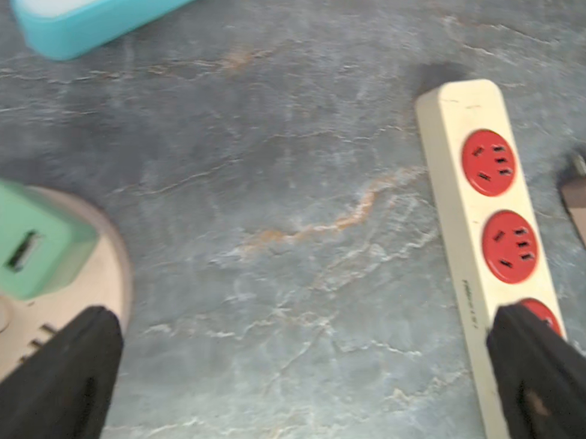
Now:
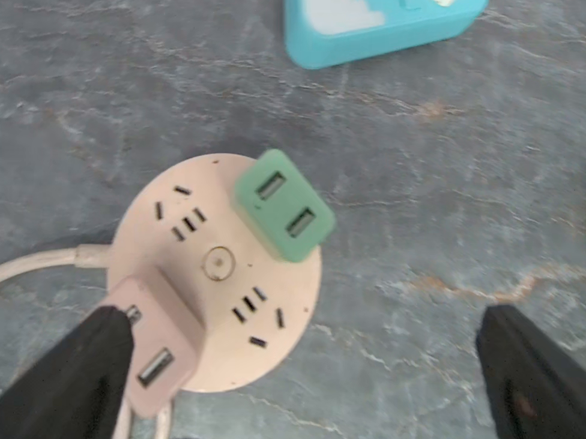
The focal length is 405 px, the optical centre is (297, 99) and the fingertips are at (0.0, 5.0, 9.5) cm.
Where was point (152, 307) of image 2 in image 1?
out of view
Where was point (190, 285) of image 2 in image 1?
out of view
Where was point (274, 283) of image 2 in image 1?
[66, 312]
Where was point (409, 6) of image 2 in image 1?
out of view
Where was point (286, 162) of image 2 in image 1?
out of view
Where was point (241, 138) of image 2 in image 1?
[15, 160]
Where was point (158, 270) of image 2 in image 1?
out of view
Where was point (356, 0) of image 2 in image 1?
out of view
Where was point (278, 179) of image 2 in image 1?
out of view
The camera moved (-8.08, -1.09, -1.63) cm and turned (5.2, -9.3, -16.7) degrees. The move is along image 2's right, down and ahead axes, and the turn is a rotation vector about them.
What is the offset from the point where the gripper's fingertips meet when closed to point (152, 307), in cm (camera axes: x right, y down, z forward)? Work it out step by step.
Match in image 1: out of view, so can't triangulate
Depth ≈ 14.6 cm
Right of the camera ≈ -5.2 cm
Down from the camera ≈ 7.1 cm
From the fingertips = (right, down, depth) − fingertips = (-5.2, 7.1, 14.6) − (0.0, 5.0, 9.5) = (-5.2, 2.1, 5.1) cm
Would the fingertips close on that exact spot? no
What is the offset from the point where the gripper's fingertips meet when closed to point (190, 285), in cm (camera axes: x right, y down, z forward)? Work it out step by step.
Match in image 1: out of view, so can't triangulate
Depth ≈ 19.0 cm
Right of the camera ≈ -5.0 cm
Down from the camera ≈ 8.2 cm
From the fingertips = (right, down, depth) − fingertips = (-5.0, 8.2, 19.0) − (0.0, 5.0, 9.5) = (-5.0, 3.2, 9.5) cm
Would the fingertips close on that exact spot? no
